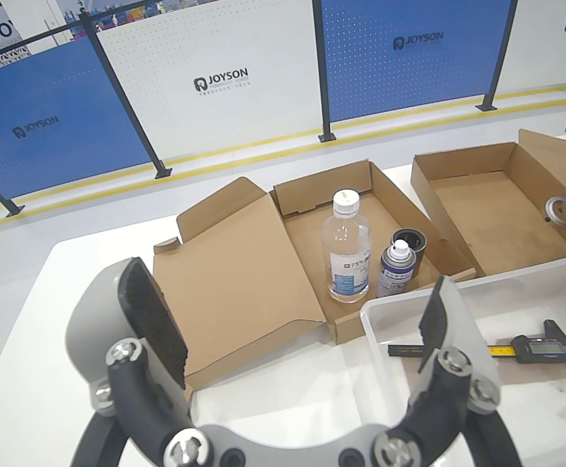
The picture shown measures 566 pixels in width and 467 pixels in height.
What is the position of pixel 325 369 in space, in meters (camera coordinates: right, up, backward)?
(0.057, -0.185, -0.370)

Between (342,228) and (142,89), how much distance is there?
7.835 ft

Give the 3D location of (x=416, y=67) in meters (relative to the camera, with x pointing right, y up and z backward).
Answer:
(1.053, 1.318, -2.282)

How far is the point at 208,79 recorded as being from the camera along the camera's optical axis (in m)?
2.201

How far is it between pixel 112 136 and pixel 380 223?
99.13 inches

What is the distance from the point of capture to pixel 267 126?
8.151 feet

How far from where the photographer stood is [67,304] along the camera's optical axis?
539mm

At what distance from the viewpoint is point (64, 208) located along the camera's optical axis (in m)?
2.441

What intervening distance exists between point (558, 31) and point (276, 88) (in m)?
2.328

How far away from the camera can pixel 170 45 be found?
2033mm

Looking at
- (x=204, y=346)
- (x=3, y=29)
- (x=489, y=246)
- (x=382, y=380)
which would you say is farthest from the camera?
(x=3, y=29)

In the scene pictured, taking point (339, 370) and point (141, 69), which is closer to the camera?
point (339, 370)

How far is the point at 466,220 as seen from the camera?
0.517 metres

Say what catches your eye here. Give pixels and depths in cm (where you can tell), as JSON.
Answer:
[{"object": "bottle", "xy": [347, 257], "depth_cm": 36.6}, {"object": "caliper", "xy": [540, 348], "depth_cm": 32.2}, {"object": "spray can", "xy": [397, 269], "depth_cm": 35.9}, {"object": "black cylinder", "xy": [413, 245]}, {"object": "table", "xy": [37, 322], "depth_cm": 51.9}, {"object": "clear tray", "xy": [540, 411]}]

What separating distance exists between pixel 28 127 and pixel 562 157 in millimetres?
3118

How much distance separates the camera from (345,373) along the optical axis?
0.362 meters

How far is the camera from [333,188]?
0.593 metres

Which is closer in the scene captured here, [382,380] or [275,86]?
[382,380]
